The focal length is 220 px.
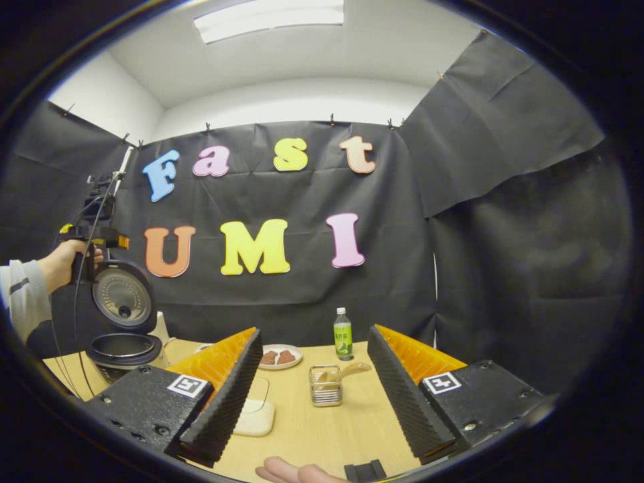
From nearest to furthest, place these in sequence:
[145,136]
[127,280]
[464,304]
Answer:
[127,280], [464,304], [145,136]

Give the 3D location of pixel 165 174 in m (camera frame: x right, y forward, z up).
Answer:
(-0.905, 0.952, 0.459)

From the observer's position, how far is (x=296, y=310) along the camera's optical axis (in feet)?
3.18

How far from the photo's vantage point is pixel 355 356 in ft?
2.14

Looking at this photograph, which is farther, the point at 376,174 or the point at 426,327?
the point at 376,174

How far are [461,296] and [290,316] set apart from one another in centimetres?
80.7

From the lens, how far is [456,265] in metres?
0.84

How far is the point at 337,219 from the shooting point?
1.06 m

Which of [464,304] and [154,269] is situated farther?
[154,269]

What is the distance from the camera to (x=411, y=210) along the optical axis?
1050 mm

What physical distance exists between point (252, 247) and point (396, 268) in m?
0.71

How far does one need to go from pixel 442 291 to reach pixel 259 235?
0.96m

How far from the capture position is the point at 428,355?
94 millimetres

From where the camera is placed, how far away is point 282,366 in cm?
56.9

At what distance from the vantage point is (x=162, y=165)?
3.135 ft

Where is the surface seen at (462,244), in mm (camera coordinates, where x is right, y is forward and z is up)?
(618, 799, -11)

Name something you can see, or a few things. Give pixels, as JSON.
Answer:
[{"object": "rectangular white ceiling panel", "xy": [270, 15]}]

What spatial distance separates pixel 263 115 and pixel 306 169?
0.66 meters
